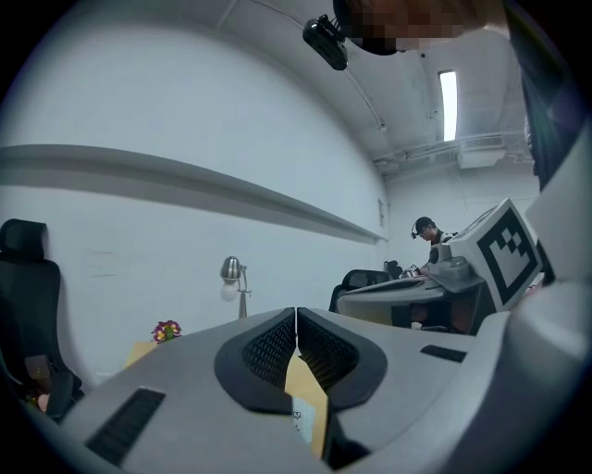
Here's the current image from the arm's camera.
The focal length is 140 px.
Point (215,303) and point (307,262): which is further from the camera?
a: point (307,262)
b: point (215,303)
a: point (307,262)
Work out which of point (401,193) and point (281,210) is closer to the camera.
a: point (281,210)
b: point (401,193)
a: point (281,210)
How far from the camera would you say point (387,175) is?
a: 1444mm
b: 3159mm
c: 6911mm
b: 3159mm
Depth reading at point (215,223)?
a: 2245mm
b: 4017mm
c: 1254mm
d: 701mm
d: 701mm
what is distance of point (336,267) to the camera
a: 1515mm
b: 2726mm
a: 1515mm
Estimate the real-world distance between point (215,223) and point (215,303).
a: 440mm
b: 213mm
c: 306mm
a: 440mm
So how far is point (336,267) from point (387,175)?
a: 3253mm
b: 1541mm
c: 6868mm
a: 3253mm
